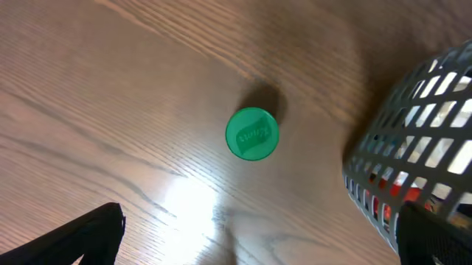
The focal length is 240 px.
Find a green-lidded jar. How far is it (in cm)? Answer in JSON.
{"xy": [253, 127], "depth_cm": 29.3}
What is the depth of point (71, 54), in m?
0.37
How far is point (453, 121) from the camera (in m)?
0.20
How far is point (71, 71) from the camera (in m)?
0.37
